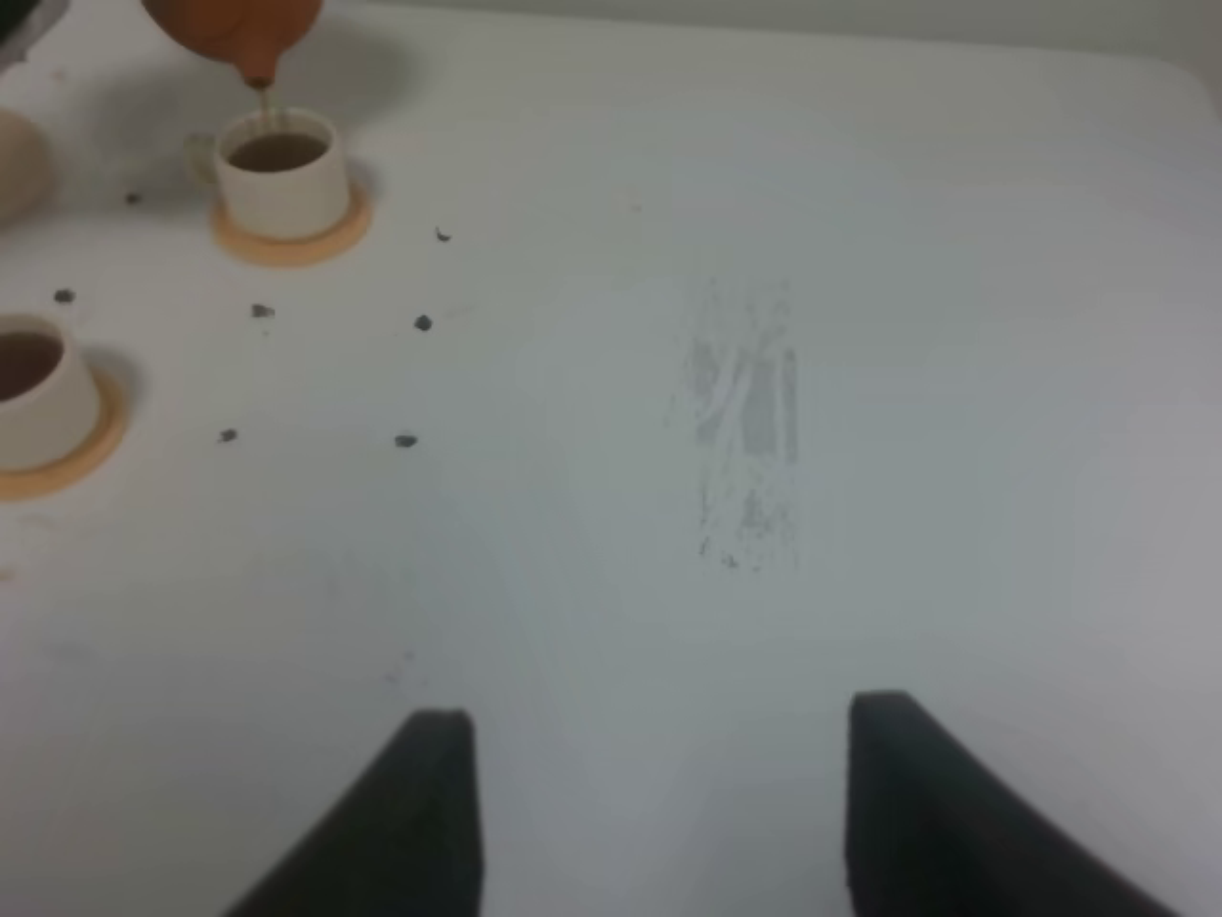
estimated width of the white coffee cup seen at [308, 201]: 5.7 centimeters
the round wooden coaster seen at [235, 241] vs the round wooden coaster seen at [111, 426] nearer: the round wooden coaster seen at [111, 426]
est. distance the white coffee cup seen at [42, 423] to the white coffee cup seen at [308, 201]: 15.5 centimeters
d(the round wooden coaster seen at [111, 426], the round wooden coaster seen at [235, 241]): 11.9 centimeters
